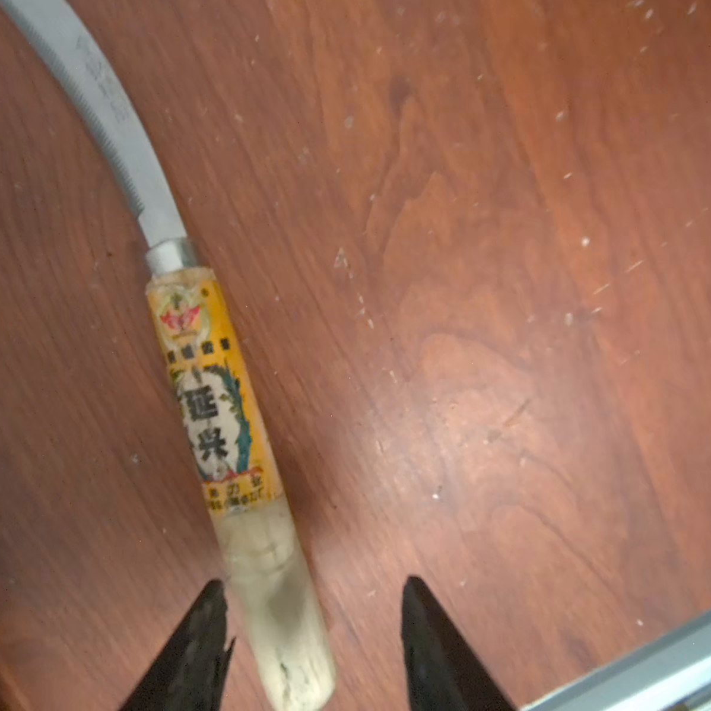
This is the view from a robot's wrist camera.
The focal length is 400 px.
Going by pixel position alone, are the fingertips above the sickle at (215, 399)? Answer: No.
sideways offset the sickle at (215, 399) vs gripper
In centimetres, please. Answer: Left 2.8 cm.
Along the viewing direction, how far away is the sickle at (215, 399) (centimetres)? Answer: 11.1 cm.
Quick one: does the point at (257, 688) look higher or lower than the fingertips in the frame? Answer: Lower.
